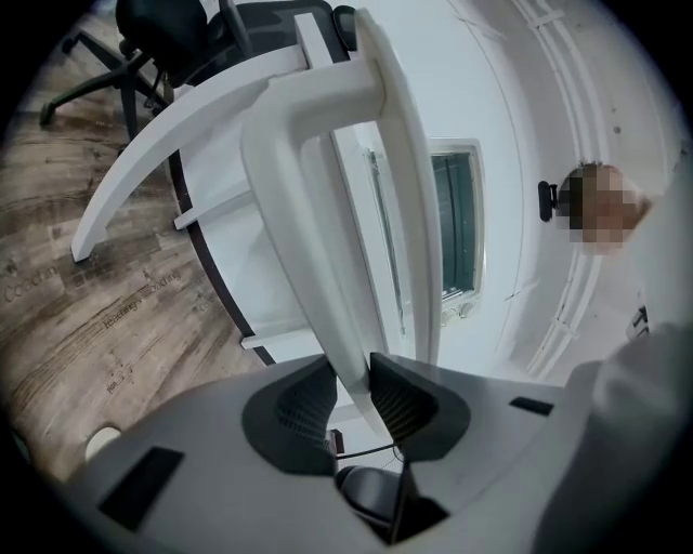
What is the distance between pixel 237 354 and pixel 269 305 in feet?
1.116

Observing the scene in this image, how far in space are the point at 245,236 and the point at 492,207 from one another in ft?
4.730

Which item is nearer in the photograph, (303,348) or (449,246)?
(449,246)

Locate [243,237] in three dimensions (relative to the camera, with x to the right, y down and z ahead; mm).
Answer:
(-498, -171, 675)

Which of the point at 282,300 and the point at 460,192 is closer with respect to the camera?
the point at 460,192

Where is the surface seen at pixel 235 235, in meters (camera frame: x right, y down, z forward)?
(-0.535, -0.182, 0.665)

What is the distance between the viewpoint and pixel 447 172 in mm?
296

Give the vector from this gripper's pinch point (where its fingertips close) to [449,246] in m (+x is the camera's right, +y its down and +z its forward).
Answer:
(0.250, -0.125, 0.269)

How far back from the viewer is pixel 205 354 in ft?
1.778

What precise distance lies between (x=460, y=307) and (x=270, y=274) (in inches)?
30.85

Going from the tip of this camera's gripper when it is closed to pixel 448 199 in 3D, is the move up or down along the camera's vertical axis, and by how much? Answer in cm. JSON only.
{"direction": "up", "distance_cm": 22.7}

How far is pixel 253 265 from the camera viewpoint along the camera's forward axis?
731 millimetres

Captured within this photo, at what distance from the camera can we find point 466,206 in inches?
11.73

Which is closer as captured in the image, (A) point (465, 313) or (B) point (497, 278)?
(A) point (465, 313)

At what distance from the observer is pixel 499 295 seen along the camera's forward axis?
1072mm

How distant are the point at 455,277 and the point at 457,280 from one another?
11 mm

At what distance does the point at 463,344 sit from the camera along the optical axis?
119.2 cm

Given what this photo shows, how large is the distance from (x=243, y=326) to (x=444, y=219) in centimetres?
107.6

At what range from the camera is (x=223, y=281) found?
28.77 inches

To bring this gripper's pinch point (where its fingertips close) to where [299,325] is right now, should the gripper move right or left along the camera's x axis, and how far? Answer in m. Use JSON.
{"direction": "left", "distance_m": 0.288}

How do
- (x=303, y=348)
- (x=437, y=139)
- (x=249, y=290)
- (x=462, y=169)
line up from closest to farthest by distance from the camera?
(x=437, y=139)
(x=462, y=169)
(x=249, y=290)
(x=303, y=348)

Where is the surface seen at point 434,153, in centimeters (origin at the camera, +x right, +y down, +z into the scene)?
(15.3, -21.9, 23.5)

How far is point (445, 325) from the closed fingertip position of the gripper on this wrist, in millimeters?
347

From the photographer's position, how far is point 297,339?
0.875 meters

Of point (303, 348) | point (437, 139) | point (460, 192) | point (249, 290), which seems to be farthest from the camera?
point (303, 348)

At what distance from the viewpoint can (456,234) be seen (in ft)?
1.156

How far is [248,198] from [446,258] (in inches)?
31.18
